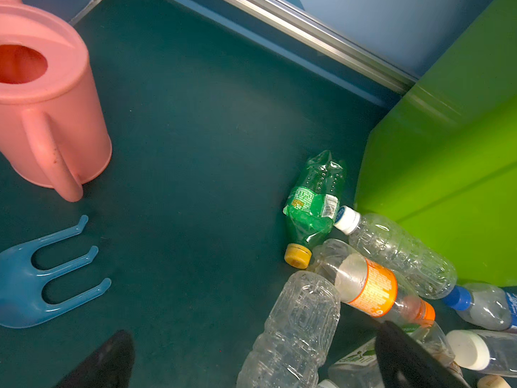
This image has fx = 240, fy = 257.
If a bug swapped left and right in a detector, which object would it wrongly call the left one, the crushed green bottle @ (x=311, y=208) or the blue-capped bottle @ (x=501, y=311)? the blue-capped bottle
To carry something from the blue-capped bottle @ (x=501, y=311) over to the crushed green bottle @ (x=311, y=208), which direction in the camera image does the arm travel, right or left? left
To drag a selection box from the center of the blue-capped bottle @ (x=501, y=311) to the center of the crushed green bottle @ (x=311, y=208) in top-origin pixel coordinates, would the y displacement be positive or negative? negative
